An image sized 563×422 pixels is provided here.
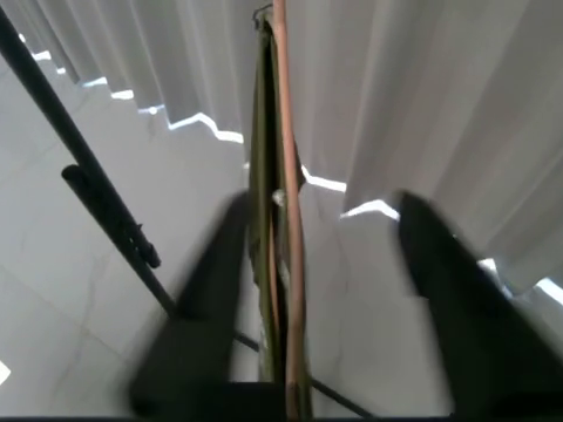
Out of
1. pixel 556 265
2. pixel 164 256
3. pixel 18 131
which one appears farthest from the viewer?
pixel 18 131

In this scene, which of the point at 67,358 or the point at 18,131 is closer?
the point at 67,358

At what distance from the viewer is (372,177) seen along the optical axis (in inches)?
47.85

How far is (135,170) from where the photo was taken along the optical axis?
1430 millimetres

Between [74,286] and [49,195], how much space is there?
390mm

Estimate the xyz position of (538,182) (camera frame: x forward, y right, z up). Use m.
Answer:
(0.876, 0.611, 0.068)

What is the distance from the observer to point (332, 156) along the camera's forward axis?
126.1 cm

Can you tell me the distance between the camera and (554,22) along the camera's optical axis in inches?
25.34

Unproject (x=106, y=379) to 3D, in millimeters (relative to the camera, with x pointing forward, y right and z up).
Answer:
(1038, -473, -455)

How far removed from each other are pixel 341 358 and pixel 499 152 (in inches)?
26.69

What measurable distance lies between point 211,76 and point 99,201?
893 millimetres

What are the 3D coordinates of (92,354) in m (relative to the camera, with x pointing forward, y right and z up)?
(1.073, -0.527, -0.401)

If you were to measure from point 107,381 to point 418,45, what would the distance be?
3.749 feet

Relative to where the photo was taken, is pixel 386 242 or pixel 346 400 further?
pixel 386 242

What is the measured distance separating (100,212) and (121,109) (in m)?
1.19

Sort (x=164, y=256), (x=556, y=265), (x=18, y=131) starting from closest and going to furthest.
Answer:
(x=556, y=265) → (x=164, y=256) → (x=18, y=131)

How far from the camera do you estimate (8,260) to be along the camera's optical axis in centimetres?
122.7

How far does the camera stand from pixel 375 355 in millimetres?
1064

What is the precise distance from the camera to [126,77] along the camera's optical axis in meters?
1.49

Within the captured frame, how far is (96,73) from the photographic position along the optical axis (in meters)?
1.64

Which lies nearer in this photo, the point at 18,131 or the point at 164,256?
the point at 164,256

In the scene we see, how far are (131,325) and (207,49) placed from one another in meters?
0.87

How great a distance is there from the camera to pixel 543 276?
3.430ft
